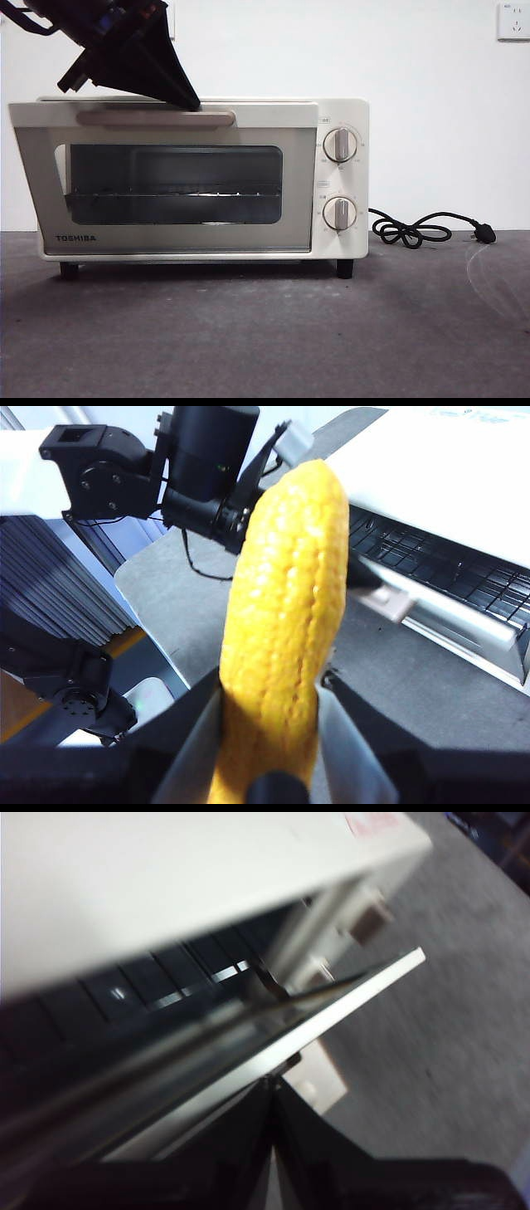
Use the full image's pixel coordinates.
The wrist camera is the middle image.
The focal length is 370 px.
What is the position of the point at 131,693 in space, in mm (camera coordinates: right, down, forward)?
(-219, 141, 585)

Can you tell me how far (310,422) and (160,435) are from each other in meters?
0.892

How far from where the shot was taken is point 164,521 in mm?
319

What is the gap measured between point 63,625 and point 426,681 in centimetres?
158.7

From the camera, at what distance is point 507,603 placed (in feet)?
1.473

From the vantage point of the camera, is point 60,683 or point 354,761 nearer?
point 354,761

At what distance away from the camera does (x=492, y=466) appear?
1.231ft

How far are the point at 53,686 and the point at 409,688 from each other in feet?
1.393

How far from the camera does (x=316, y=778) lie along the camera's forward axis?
0.427 meters

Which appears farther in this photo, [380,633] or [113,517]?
[380,633]

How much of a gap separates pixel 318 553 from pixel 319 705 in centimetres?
4.7

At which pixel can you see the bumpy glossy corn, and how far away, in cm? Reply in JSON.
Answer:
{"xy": [285, 614], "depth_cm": 10.6}

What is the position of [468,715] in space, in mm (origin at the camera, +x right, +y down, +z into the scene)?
(221, 125, 422)

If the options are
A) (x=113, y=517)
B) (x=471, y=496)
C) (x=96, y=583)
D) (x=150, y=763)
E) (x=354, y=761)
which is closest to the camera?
(x=150, y=763)

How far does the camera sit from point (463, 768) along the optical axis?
5.6 centimetres

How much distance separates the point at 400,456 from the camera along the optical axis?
43.6 cm

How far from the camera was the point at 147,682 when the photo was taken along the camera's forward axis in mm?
592

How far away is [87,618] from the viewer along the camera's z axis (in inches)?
65.29
